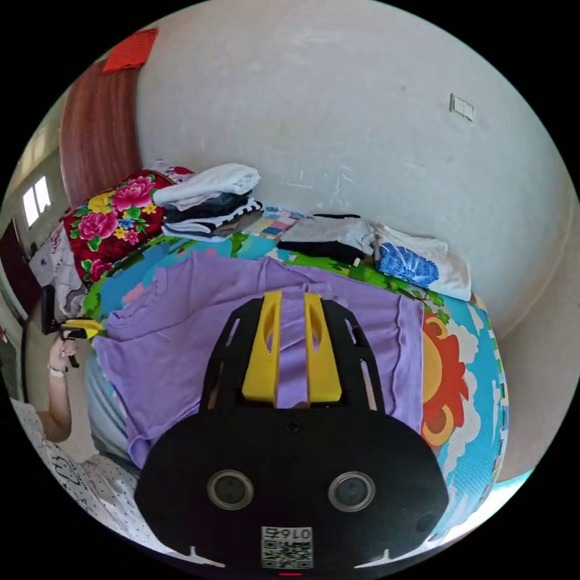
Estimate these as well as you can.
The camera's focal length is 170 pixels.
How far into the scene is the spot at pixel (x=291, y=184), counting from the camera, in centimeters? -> That's 70.8 cm.
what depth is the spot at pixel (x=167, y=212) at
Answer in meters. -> 0.564 m from the camera.
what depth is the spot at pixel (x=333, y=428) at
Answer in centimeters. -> 4.4 cm or so.
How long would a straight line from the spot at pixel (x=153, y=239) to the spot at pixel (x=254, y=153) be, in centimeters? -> It comes to 62.7 cm.
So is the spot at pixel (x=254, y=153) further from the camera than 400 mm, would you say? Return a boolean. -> True
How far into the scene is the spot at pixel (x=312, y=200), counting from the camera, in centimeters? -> The depth is 73.0 cm.
